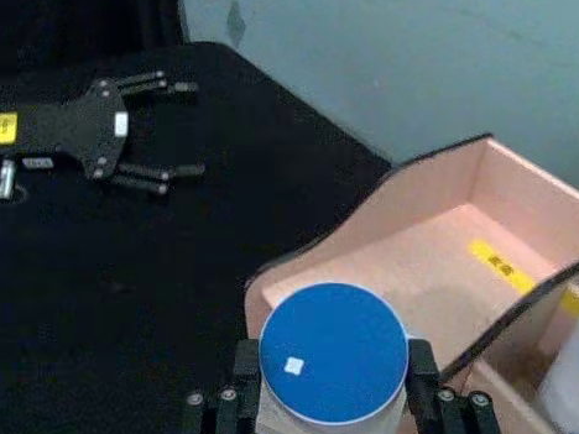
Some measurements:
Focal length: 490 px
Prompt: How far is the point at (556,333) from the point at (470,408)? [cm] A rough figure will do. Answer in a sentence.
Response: The real-world distance between the point at (556,333) and the point at (470,408) is approximately 15 cm.

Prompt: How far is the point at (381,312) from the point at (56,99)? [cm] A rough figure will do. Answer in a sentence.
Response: The real-world distance between the point at (381,312) and the point at (56,99) is approximately 64 cm.

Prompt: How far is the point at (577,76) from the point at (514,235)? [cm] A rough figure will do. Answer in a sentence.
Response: The real-world distance between the point at (577,76) and the point at (514,235) is approximately 12 cm.

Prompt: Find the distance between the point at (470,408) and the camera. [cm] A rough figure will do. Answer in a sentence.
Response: The range from the camera to the point at (470,408) is 13 cm.

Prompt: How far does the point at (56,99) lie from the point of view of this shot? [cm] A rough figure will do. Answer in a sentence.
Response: The distance between the lens and the point at (56,99) is 66 cm.

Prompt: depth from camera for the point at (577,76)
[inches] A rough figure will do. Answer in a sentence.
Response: Along the camera's viewing axis, the point at (577,76) is 13 in out.

